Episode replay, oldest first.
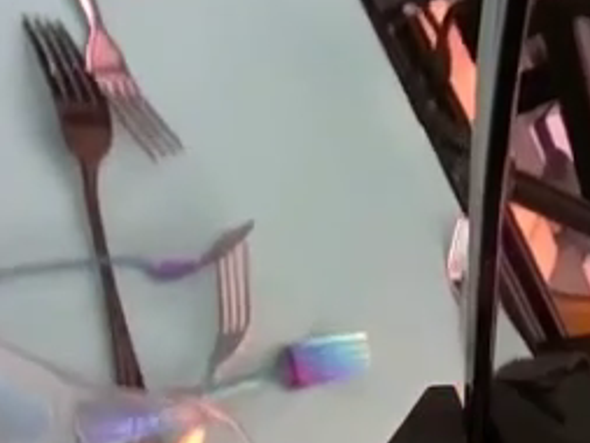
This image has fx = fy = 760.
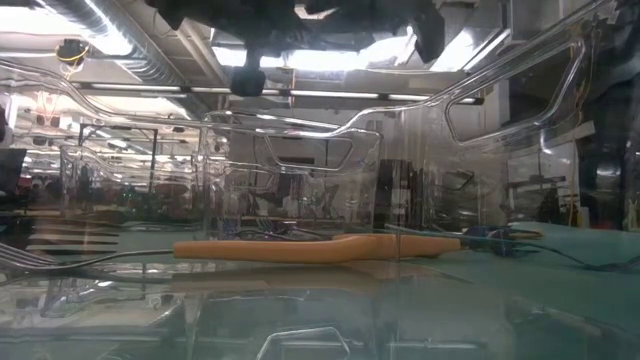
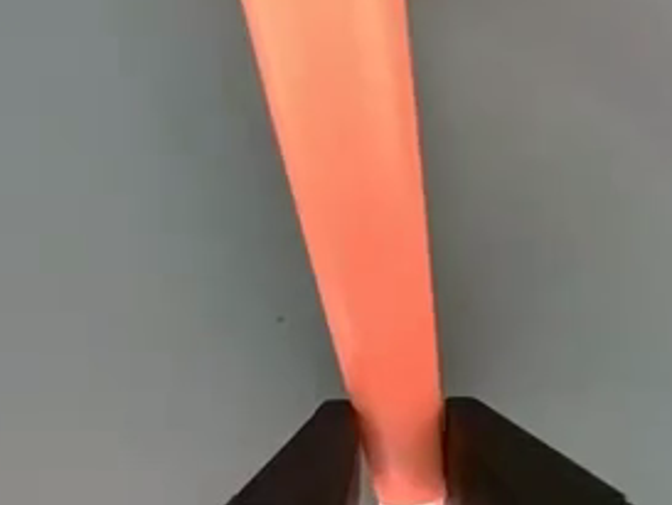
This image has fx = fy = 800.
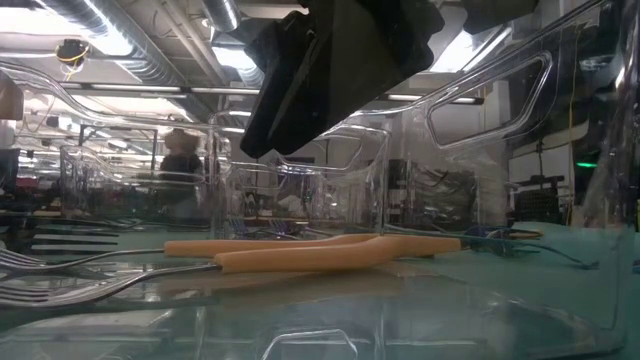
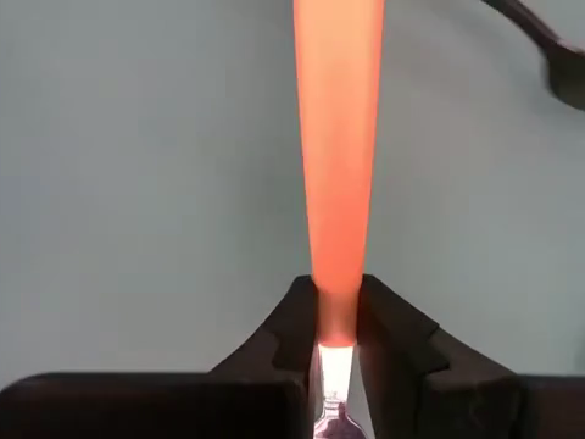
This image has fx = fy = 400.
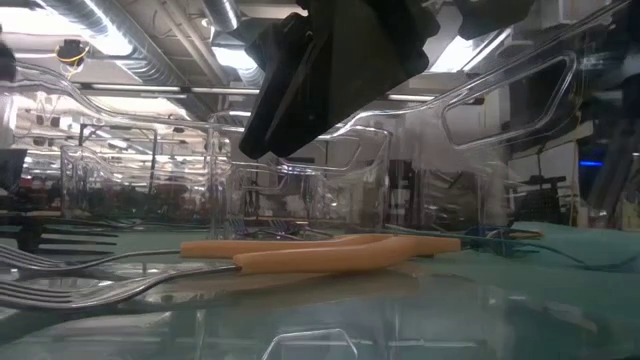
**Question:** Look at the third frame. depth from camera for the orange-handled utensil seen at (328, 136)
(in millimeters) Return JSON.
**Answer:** {"value_mm": 76}

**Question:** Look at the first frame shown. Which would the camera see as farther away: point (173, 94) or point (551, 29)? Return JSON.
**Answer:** {"value": "point (551, 29)"}

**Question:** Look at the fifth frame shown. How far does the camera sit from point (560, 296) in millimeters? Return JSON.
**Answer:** {"value_mm": 138}

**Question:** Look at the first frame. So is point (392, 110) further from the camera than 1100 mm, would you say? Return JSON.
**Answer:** {"value": false}

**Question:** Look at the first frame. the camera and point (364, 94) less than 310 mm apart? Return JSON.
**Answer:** {"value": false}

